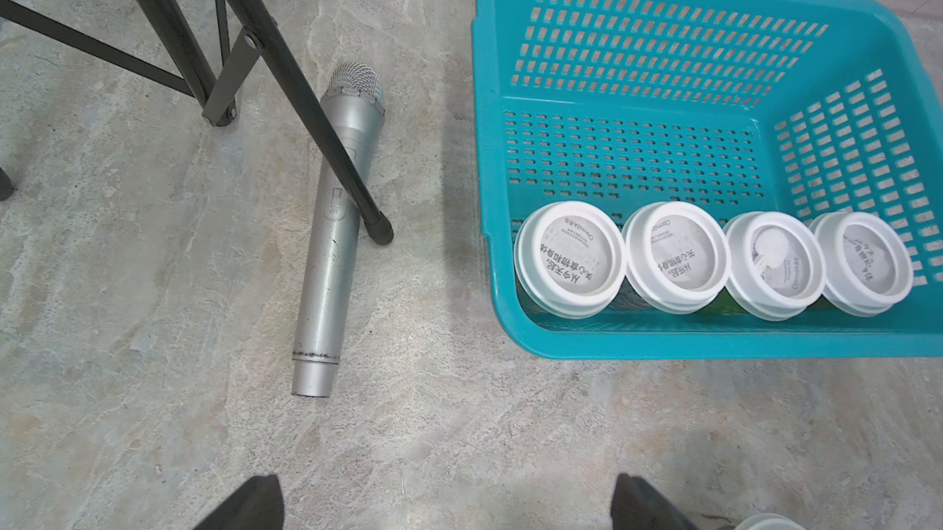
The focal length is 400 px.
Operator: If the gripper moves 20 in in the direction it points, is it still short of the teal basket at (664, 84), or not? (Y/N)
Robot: N
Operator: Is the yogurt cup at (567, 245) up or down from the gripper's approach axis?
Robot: down
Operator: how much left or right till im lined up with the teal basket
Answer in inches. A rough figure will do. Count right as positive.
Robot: 8
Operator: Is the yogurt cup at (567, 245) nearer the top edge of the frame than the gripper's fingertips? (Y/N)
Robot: Y
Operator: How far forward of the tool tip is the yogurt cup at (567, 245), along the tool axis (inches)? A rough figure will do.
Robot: 7
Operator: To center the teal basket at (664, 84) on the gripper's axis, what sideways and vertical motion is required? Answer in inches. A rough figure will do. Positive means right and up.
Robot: 8, 2
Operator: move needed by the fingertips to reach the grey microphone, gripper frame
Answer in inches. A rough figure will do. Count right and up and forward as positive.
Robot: -3, 2, 10
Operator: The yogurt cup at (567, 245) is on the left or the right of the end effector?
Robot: right
